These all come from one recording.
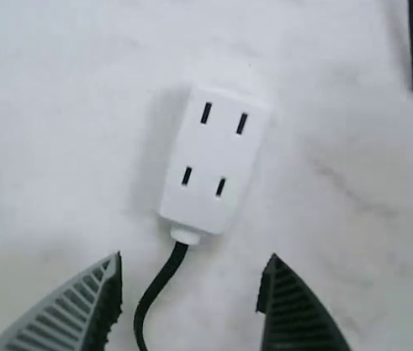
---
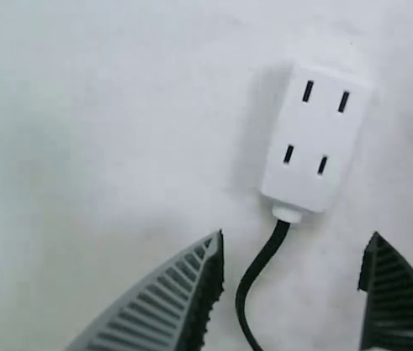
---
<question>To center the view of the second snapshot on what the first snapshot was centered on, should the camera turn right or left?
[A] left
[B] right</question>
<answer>[B] right</answer>
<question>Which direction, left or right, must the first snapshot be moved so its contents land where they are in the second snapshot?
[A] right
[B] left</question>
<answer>[A] right</answer>
